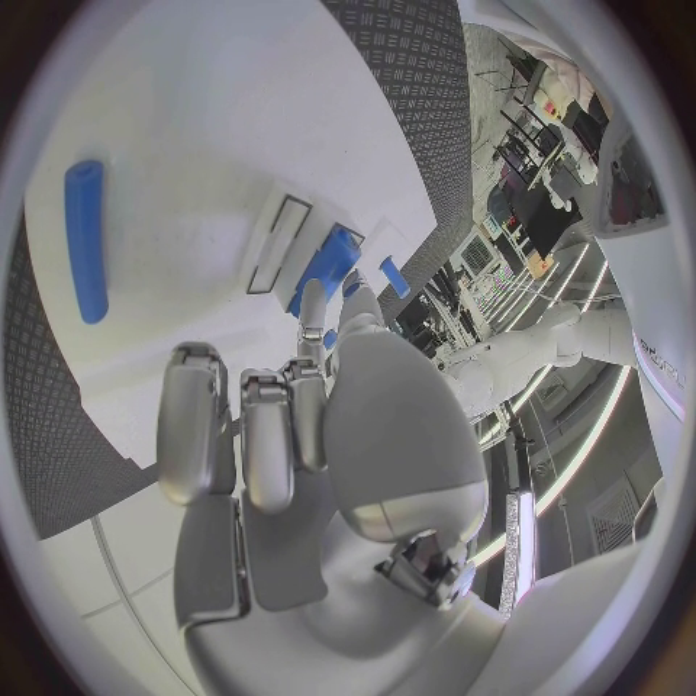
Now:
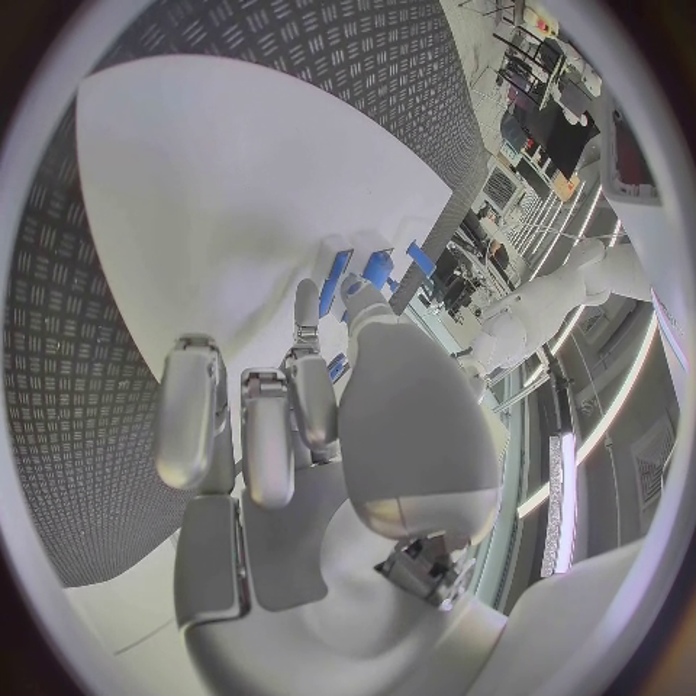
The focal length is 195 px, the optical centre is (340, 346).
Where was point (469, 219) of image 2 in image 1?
[445, 270]
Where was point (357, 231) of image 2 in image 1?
[330, 199]
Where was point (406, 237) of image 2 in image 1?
[383, 243]
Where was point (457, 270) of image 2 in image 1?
[426, 321]
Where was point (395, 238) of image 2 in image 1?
[372, 241]
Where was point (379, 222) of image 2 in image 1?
[357, 205]
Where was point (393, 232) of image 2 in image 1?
[371, 231]
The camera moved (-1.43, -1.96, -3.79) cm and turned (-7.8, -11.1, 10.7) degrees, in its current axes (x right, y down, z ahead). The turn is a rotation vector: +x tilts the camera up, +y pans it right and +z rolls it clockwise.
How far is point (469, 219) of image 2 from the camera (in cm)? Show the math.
Same point in image 1: (445, 270)
Lens distortion: too large to triangulate
Depth ~ 59.5 cm
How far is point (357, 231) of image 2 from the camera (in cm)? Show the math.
Same point in image 1: (330, 199)
Lens distortion: too large to triangulate
Depth ~ 14.1 cm
